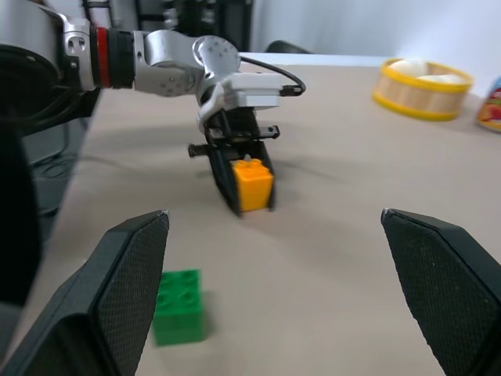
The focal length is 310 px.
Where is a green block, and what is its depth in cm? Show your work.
Position in the image: (178, 319)
Endpoints: (174, 272), (180, 342)
Apparent size = √((180 - 174)² + (342 - 272)²) = 70 px
Physical size ≈ 4.3 cm
Distance = focal length × physical size / apparent size = 310 × 4.3 / 70 = 19.0 cm
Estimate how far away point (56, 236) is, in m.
0.256
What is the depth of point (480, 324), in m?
0.061
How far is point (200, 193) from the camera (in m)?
0.314
